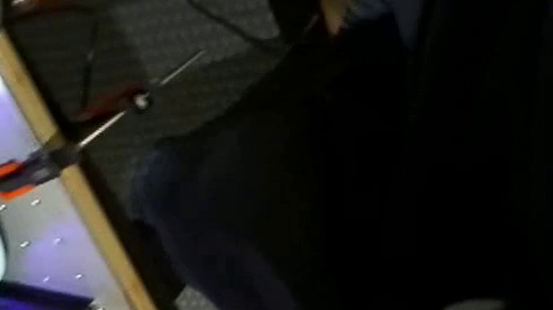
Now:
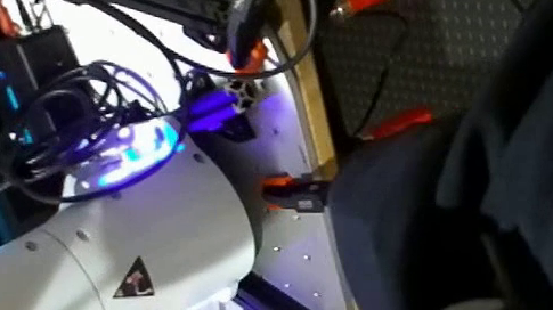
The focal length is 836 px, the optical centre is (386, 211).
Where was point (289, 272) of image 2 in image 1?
[44, 264]
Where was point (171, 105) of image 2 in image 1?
out of view
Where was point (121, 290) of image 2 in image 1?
out of view
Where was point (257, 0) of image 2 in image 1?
out of view
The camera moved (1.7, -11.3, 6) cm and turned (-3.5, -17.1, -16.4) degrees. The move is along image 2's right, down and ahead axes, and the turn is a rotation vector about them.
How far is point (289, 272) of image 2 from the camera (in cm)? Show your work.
Match in image 1: (44, 264)
Lens distortion: small
Corrected for the turn = (44, 264) rotated by (3.5, 17.1, 16.4) degrees = (314, 154)
Shift in y = 154 - 272 = -118 px
Pixels from centre = 154 - 211 = -57 px
Depth = (focal length * move down - pixels from centre * move ahead) / shift = (836 * (-11.3) - (-57) * 6) / (-118) = (-9446.8 - (-342)) / (-118) = -9104.8 / (-118) = 77.2 cm
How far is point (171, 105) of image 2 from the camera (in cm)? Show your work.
Match in image 1: out of view, so can't triangulate
Estimated depth: about 76.4 cm
